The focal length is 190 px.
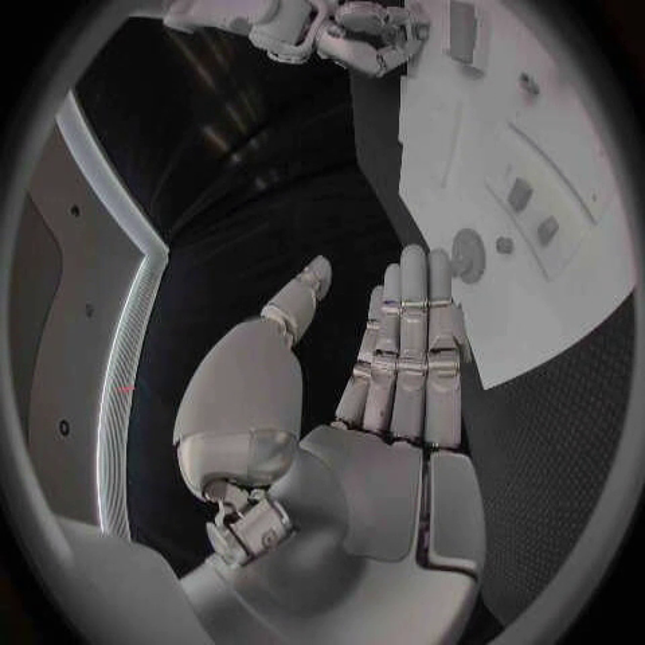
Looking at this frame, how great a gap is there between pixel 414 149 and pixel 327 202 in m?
0.82

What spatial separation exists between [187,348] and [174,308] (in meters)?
0.33

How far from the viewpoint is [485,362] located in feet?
0.56

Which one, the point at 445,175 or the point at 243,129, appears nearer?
the point at 445,175

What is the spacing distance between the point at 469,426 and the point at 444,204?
0.896 ft

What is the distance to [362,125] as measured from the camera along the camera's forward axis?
1.040 feet

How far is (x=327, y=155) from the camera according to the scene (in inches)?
37.66

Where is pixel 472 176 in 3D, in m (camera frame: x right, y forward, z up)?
(0.149, 0.128, 0.119)

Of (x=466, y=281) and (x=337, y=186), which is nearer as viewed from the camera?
(x=466, y=281)

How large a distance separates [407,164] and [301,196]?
2.963 ft

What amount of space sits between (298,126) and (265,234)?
0.55m

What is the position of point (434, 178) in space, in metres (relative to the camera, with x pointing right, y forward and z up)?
(0.138, 0.182, 0.147)

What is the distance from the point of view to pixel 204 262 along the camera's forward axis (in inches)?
39.42

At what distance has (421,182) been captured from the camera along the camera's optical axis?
211 mm

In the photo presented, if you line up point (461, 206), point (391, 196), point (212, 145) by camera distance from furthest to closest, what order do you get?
1. point (212, 145)
2. point (391, 196)
3. point (461, 206)

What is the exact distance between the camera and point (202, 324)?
0.85 m

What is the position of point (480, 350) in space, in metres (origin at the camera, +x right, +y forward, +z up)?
(0.190, 0.179, -0.026)

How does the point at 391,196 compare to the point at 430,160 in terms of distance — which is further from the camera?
the point at 391,196

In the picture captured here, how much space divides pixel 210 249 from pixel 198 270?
13.7cm

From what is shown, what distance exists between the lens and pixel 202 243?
1.07 meters

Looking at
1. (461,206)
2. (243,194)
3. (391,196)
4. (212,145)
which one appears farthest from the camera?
(243,194)

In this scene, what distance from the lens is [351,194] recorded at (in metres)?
0.92

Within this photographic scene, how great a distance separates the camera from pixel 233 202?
1.10 metres
